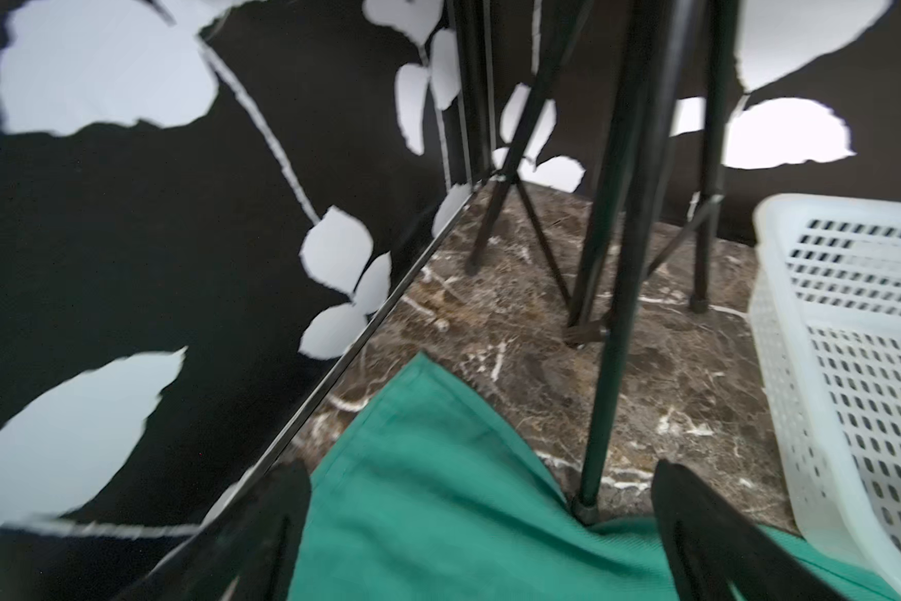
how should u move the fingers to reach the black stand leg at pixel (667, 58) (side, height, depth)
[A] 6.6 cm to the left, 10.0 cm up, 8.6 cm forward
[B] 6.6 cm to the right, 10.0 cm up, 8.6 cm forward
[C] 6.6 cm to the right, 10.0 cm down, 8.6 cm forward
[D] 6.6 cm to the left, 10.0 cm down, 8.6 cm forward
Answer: B
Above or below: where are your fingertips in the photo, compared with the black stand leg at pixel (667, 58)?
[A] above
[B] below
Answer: B
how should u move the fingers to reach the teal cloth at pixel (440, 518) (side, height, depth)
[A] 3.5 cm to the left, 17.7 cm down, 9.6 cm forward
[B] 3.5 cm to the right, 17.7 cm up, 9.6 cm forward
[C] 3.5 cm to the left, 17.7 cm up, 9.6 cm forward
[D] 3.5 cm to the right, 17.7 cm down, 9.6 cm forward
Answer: A
